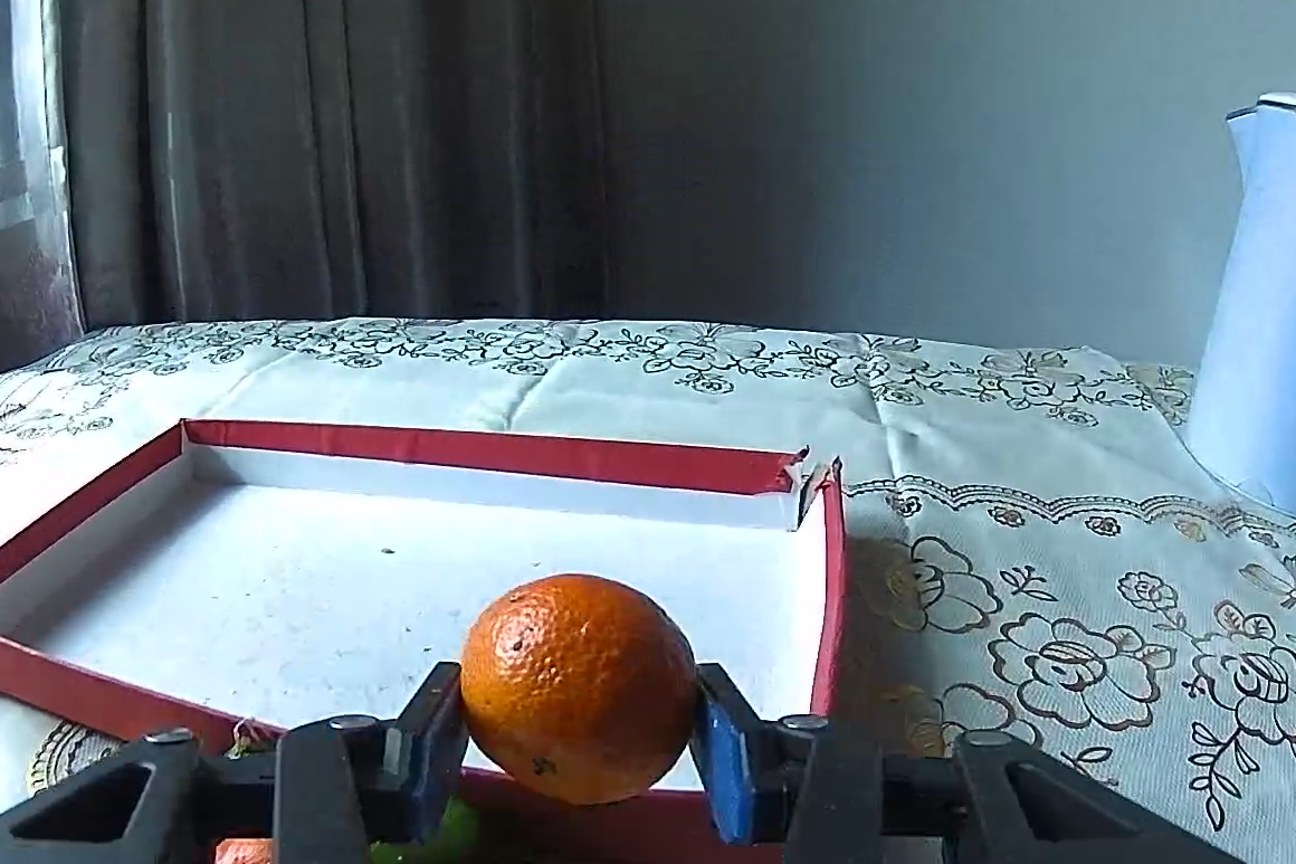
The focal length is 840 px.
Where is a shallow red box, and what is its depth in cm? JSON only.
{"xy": [62, 683], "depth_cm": 22.6}
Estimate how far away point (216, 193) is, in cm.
77.0
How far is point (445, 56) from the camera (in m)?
1.033
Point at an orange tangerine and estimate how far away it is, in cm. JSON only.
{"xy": [579, 689], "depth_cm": 10.8}
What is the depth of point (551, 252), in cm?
128.6
